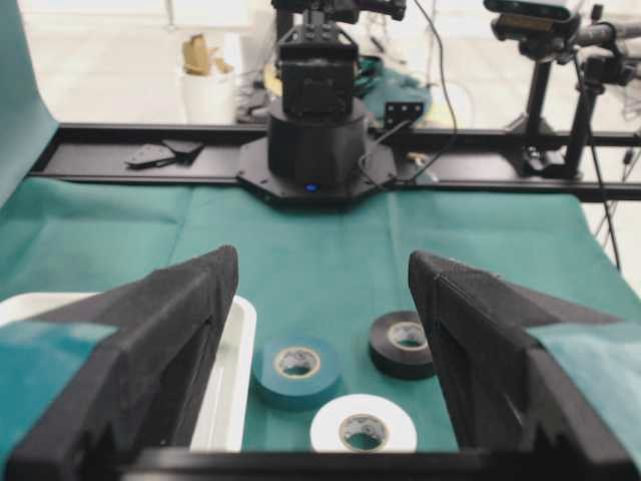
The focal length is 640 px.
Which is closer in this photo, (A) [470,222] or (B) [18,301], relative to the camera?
(B) [18,301]

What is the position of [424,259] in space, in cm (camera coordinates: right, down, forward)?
(2.7, 0.5, 15.4)

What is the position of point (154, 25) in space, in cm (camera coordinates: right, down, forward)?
(-107.7, -146.0, 441.8)

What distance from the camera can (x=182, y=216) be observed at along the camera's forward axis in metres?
0.759

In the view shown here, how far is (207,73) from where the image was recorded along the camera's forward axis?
2602 millimetres

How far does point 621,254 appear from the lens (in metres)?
0.750

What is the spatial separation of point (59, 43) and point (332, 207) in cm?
383.0

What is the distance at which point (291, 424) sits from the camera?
0.489 metres

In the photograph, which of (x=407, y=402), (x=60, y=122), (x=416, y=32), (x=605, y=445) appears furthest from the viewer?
(x=416, y=32)

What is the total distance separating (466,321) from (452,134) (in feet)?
2.860

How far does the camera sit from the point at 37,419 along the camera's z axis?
3.54 inches

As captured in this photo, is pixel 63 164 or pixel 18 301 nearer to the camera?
pixel 18 301

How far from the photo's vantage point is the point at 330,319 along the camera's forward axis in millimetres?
601

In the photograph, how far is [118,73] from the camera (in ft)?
11.623

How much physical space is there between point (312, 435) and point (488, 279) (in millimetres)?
353

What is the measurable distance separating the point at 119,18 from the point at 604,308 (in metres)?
4.398

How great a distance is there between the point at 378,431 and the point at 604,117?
3109mm

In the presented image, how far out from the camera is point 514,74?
3.915 m

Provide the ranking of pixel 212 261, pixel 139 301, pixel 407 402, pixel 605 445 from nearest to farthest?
pixel 605 445 → pixel 139 301 → pixel 212 261 → pixel 407 402

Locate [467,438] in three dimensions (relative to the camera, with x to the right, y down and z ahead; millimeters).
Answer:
(31, 40, 127)

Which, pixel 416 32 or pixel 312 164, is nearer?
pixel 312 164

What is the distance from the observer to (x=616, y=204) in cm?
84.6

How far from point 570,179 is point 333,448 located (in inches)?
23.43
